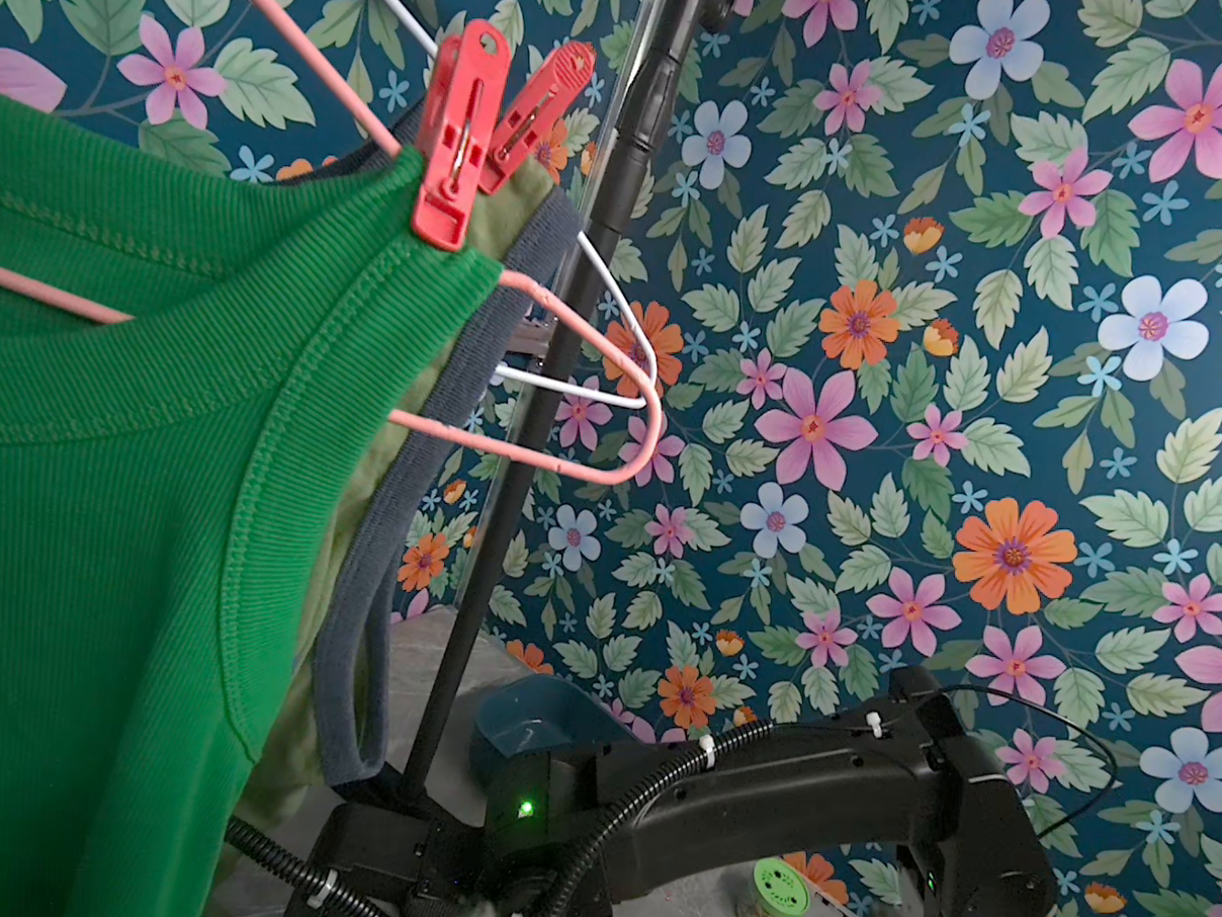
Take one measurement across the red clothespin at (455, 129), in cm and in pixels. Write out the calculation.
Real size ≈ 5.7 cm
Opposite edges: (426, 240), (484, 21)
Size in pixels = √((484 - 426)² + (240 - 21)²) = 227 px
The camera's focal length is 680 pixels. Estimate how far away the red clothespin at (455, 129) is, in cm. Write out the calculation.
Depth = focal length × real size / size in pixels = 680 × 5.7 / 227 = 17.1 cm
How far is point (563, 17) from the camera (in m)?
0.684
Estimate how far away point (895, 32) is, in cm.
70.0
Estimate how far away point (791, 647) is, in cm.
89.0
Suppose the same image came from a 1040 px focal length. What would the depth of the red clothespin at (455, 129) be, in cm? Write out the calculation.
Depth = focal length × real size / size in pixels = 1040 × 5.7 / 227 = 26.1 cm
